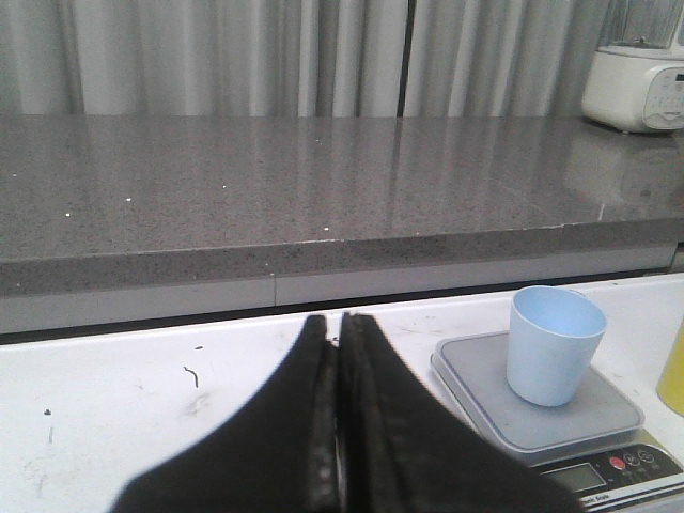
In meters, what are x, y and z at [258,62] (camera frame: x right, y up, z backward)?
(-0.181, 0.363, -1.122)

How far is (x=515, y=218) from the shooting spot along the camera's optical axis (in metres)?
0.692

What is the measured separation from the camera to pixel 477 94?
1.313 meters

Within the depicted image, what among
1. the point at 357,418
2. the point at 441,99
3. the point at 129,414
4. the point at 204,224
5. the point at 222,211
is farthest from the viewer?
the point at 441,99

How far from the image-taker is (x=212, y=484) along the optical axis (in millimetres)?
57

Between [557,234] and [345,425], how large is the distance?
653mm

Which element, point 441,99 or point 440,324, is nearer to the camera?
point 440,324

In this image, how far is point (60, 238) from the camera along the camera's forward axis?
1.866 ft

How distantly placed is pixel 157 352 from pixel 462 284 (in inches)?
15.03

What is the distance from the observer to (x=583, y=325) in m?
0.447

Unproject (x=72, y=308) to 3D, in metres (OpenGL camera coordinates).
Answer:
(-0.288, -0.080, -0.562)

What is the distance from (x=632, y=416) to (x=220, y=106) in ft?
3.260

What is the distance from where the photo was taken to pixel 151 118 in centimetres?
111.0

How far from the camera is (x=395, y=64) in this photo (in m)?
1.207

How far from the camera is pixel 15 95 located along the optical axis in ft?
3.452

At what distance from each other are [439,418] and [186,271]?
1.744 feet

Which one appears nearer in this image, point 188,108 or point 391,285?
point 391,285
